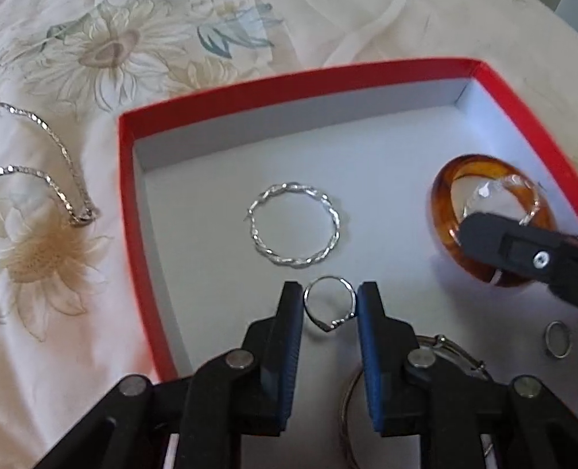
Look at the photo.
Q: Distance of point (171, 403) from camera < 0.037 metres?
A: No.
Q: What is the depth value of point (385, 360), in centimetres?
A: It's roughly 8.0 centimetres from the lens.
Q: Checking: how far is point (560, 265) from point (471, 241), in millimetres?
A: Looks like 45 millimetres.
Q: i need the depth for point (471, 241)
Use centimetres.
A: 12.5 centimetres.
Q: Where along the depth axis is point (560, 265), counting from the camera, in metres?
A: Looks like 0.081 metres.
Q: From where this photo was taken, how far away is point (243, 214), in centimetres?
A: It's about 15.5 centimetres away.
